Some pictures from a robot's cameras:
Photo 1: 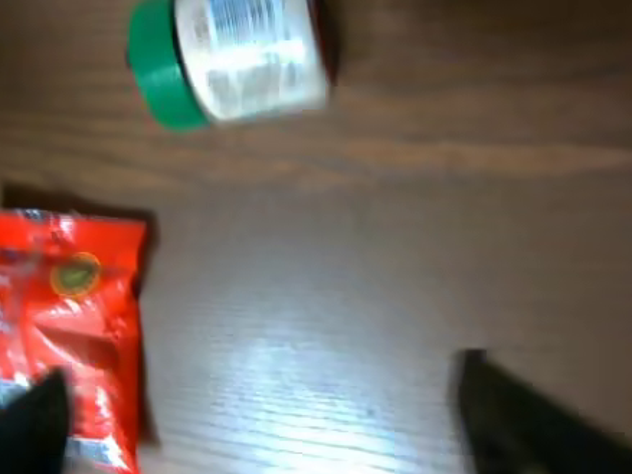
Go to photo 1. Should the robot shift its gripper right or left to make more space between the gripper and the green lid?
right
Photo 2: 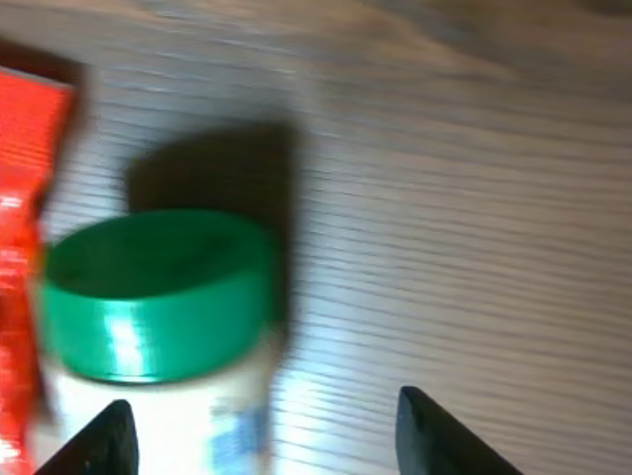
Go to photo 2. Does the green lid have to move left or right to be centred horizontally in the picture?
right
